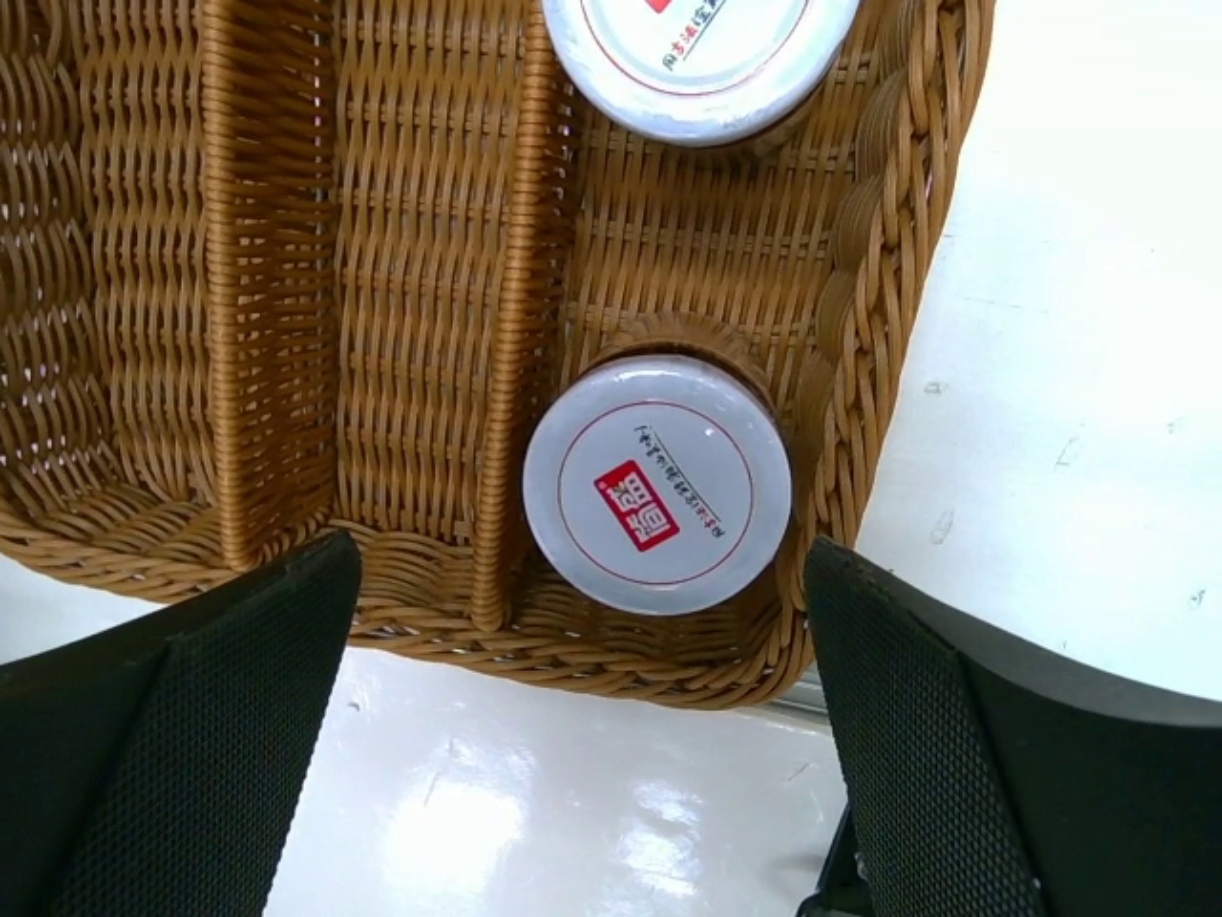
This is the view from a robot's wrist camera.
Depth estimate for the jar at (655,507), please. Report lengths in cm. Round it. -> It's 17 centimeters away.
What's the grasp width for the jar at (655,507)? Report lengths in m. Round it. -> Looks like 0.06 meters.
